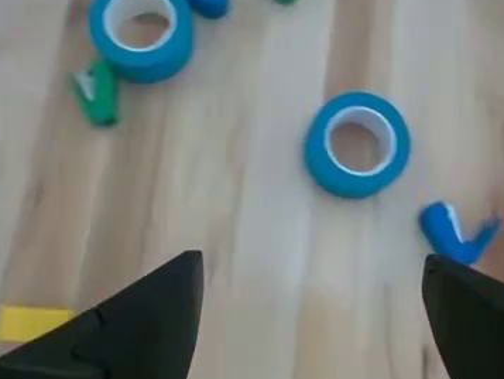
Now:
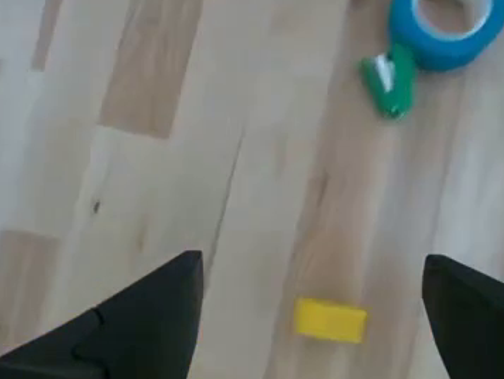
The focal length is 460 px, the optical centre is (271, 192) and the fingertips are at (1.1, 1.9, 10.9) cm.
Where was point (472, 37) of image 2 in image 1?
[158, 49]
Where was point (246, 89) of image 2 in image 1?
out of view
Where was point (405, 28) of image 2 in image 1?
[100, 44]
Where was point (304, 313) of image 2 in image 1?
[5, 320]
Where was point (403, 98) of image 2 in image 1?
[108, 108]
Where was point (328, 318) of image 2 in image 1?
[26, 322]
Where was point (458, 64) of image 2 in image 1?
[158, 75]
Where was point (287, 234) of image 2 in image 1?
[2, 244]
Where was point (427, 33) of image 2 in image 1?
[117, 47]
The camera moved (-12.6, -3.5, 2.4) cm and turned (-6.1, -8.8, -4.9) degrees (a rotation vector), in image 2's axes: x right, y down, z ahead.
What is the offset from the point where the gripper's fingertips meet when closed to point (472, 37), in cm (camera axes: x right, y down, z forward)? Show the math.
Match in image 1: (158, 49)
Lens distortion: small
Corrected for the turn = (158, 49) rotated by (6.1, 8.8, 4.9) degrees = (243, -9)
Disparity in x = 243 - 472 = -229 px
Pixels from centre = 243 - 271 = -28 px
Depth = (focal length * move right - pixels from centre * move ahead) / disparity = (460 * (-12.6) - (-28) * 2.4) / (-229) = (-5796 - (-67.2)) / (-229) = -5728.8 / (-229) = 25.0 cm
Right of the camera = (x - centre x) * depth / focal length = (472 - 271) * 25.0 / 460 = 10.9 cm
Down from the camera = (y - centre y) * depth / focal length = (37 - 192) * 25.0 / 460 = -8.4 cm
Offset = (right, down, depth) - fingertips = (10.9, -8.4, 25.0) - (1.1, 1.9, 10.9) = (9.8, -10.3, 14.1) cm
Would closing now pinch that exact spot? no
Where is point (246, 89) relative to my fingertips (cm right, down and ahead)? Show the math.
Match in image 1: out of view, so can't triangulate
Estimated depth: about 27.7 cm
Right of the camera = (x - centre x) * depth / focal length = (246 - 271) * 27.7 / 460 = -1.5 cm
Down from the camera = (y - centre y) * depth / focal length = (89 - 192) * 27.7 / 460 = -6.2 cm
Offset = (right, down, depth) - fingertips = (-1.5, -6.2, 27.7) - (1.1, 1.9, 10.9) = (-2.6, -8.1, 16.8) cm
Would closing now pinch that exact spot? no
